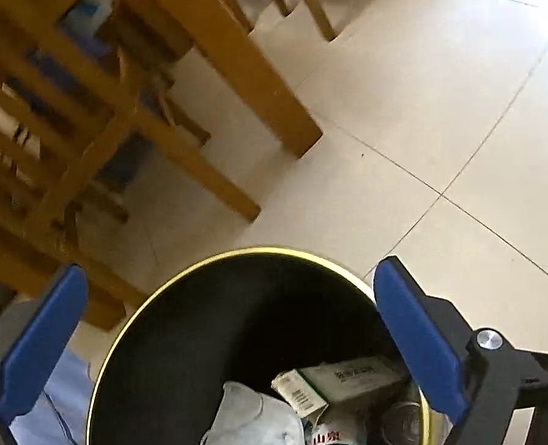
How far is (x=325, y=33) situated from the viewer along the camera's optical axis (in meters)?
1.060

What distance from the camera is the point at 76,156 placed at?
613 mm

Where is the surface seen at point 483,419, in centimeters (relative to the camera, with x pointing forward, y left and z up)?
(5.5, -3.9, -3.8)

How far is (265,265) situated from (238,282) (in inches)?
1.32

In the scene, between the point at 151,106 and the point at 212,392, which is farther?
the point at 151,106

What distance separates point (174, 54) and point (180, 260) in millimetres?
1293

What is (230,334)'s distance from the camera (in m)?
0.305

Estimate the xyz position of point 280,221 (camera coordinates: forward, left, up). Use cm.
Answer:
(84.7, -1.4, 0.2)

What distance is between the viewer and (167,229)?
3.489 feet

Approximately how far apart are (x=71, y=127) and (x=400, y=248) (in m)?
0.639

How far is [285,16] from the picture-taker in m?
1.322

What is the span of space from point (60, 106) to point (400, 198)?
0.650m

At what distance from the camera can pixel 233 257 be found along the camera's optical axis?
9.73 inches

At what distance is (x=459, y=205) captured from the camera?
0.620 m

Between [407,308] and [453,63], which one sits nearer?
[407,308]

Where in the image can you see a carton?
(342, 375)

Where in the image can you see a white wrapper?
(256, 437)

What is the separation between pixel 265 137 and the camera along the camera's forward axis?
102.2cm

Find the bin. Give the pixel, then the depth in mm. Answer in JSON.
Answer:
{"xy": [164, 375], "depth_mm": 289}

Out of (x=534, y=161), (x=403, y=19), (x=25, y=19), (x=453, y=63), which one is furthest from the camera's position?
(x=403, y=19)
